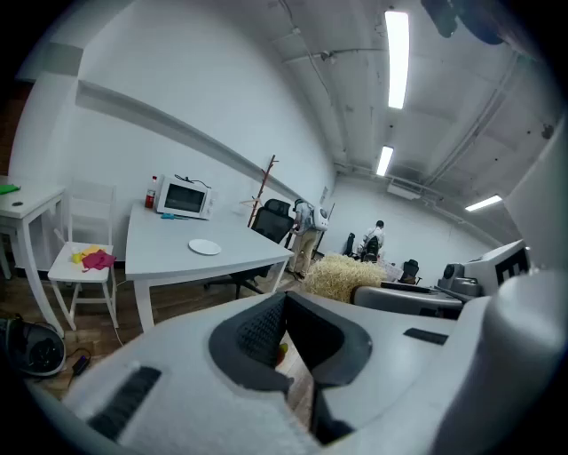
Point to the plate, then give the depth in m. (205, 248), 0.56 m
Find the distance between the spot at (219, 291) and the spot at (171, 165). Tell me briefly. Close to 1.37 m.
